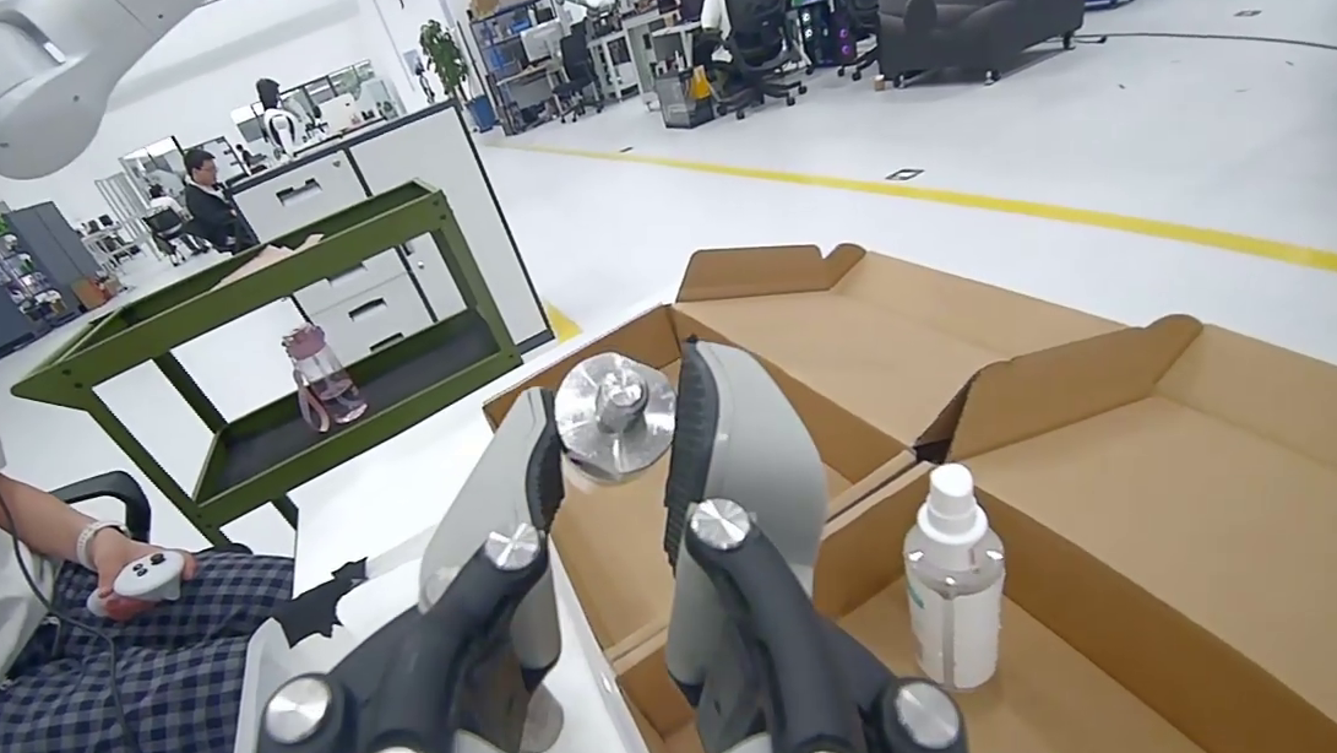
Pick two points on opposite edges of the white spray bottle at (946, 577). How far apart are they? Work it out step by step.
Real size ≈ 4.0 cm
Edges: (906, 577), (1004, 577)
Size in the image = 1004 − 906 = 98 px
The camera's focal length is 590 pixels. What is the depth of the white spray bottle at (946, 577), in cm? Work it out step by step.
Depth = focal length × real size / size in the image = 590 × 4.0 / 98 = 24.1 cm
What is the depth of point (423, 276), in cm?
215.8
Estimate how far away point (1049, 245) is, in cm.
163.7
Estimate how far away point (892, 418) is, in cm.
37.0
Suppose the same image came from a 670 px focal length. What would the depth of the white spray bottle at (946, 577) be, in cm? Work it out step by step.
Depth = focal length × real size / size in the image = 670 × 4.0 / 98 = 27.3 cm
